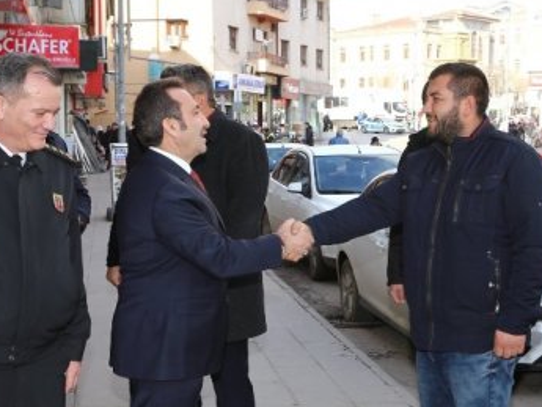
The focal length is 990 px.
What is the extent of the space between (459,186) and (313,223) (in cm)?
73

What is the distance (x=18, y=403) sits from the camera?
3.37 metres

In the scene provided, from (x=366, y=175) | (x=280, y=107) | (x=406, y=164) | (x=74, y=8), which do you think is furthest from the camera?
(x=280, y=107)

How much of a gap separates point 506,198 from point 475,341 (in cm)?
55

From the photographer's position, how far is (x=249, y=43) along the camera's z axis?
60.5 m

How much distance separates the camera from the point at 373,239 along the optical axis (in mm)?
8894

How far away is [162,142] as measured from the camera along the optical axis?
145 inches

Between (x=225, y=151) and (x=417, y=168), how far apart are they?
1175 millimetres

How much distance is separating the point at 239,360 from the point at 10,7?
8.61 metres

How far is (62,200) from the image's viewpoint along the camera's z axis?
11.4 feet

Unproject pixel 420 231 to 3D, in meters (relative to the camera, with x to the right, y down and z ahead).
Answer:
(0.58, 0.11, 3.86)

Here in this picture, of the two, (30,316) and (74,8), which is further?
(74,8)

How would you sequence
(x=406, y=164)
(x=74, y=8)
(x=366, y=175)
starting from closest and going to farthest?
(x=406, y=164), (x=366, y=175), (x=74, y=8)

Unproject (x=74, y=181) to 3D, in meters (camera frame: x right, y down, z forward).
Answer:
(-0.71, -0.08, 3.69)

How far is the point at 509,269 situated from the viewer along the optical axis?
12.1ft

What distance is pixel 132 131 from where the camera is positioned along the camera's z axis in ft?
12.8

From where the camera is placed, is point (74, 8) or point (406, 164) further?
point (74, 8)

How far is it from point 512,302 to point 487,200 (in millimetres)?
391

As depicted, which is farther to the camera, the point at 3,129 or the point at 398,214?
the point at 398,214

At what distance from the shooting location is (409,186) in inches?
157

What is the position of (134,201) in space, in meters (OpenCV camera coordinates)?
(-0.49, 0.00, 3.65)

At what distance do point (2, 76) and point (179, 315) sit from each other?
3.34 feet

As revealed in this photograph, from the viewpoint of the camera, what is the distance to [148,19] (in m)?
58.2
